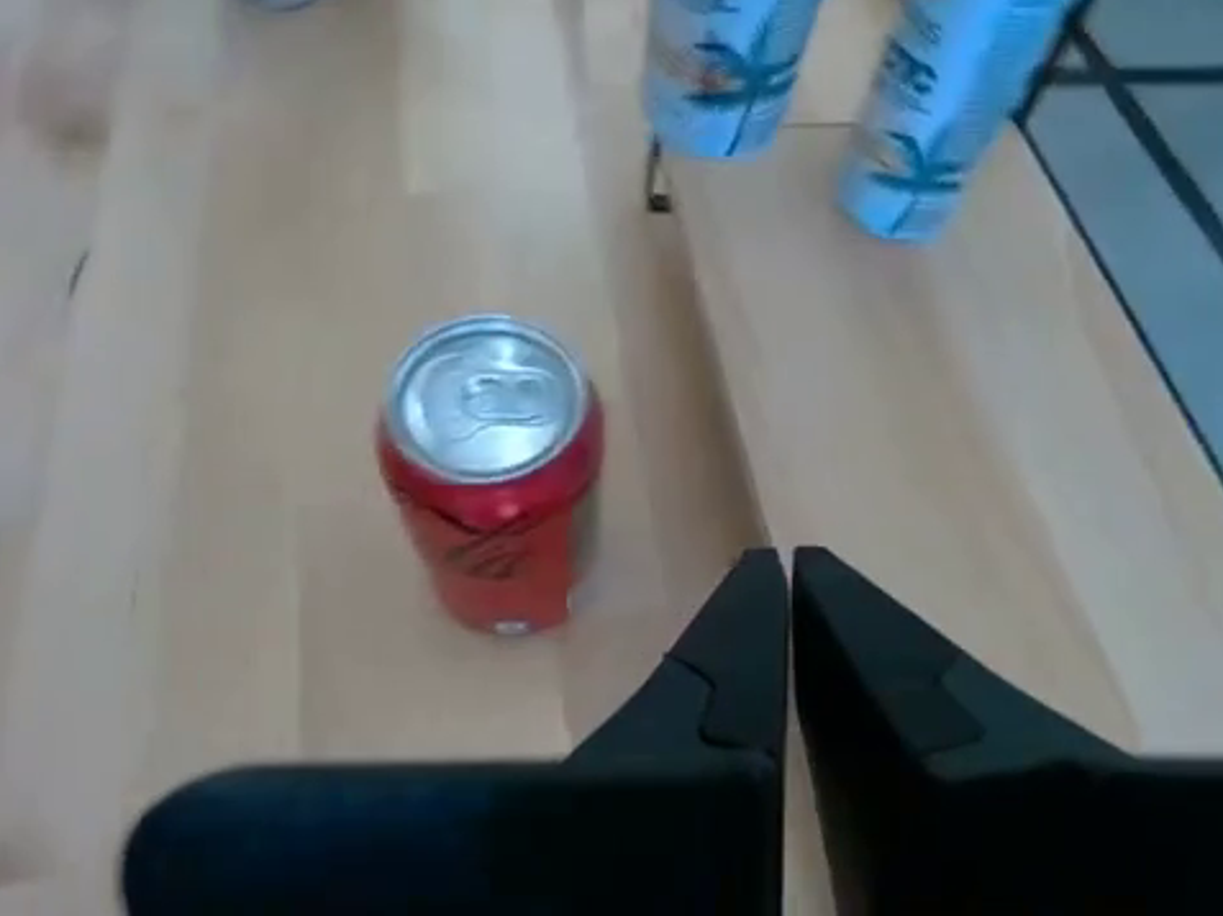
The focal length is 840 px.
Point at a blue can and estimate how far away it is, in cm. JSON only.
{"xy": [970, 39], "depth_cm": 29.6}
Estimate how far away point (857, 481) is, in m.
0.33
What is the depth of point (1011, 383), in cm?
36.0
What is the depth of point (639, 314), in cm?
40.6
